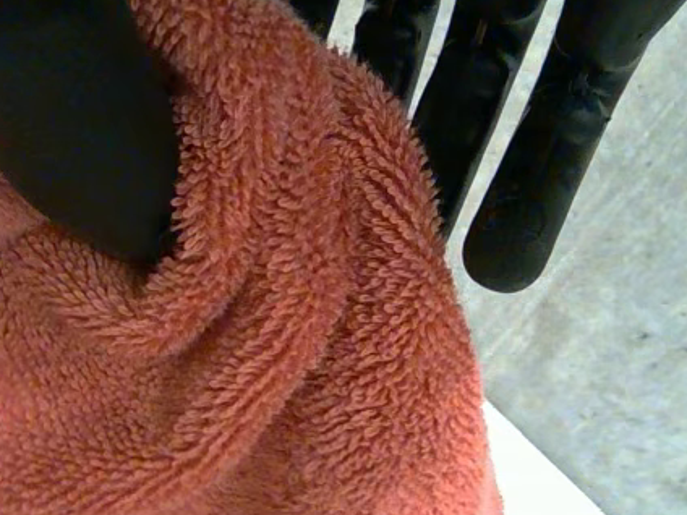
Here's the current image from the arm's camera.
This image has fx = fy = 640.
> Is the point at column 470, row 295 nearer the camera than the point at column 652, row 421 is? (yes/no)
No.
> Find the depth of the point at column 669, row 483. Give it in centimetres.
57.8
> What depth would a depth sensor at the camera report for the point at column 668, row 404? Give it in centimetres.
57.9
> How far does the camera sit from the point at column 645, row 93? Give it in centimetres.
58.9
